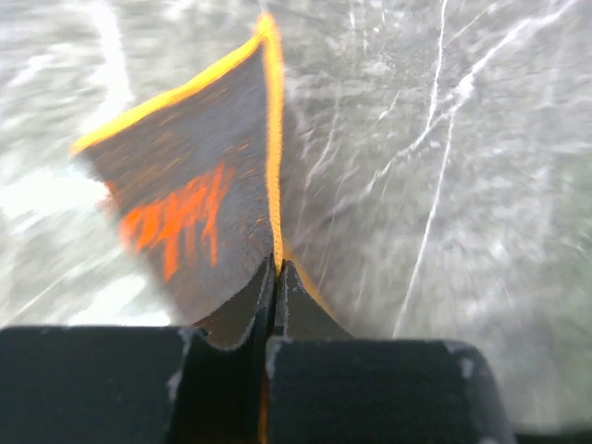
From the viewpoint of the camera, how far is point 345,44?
27.2 cm

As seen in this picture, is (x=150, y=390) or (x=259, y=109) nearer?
(x=150, y=390)

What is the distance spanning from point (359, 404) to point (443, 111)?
304 mm

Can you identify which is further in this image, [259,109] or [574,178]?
[574,178]

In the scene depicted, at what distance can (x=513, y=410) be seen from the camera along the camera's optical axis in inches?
12.77

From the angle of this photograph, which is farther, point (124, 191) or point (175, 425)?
point (124, 191)

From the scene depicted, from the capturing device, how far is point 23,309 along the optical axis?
244 mm

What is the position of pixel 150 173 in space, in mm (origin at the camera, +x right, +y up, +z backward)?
(-101, 36, -251)

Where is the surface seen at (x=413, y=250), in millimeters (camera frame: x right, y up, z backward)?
(97, -21, -294)

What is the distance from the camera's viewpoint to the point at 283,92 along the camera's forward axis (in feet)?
0.872

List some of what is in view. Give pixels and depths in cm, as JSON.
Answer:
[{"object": "orange-brown soft cloth towel", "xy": [185, 176], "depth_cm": 25.5}]

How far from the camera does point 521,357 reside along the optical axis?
1.055 ft

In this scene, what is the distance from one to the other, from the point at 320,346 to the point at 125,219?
0.249m

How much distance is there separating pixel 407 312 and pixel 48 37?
1.071 feet

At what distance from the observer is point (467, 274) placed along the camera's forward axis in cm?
30.5

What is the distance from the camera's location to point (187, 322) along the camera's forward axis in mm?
262

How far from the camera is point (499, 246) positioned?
12.16 inches

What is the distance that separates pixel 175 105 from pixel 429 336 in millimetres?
269
